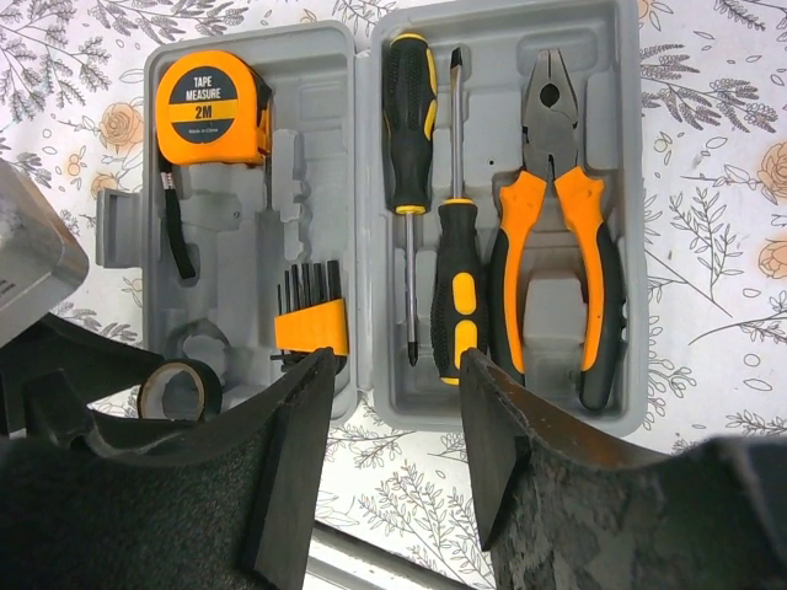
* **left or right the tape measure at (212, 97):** left
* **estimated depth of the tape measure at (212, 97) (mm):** 247
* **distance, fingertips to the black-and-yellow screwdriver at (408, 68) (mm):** 146
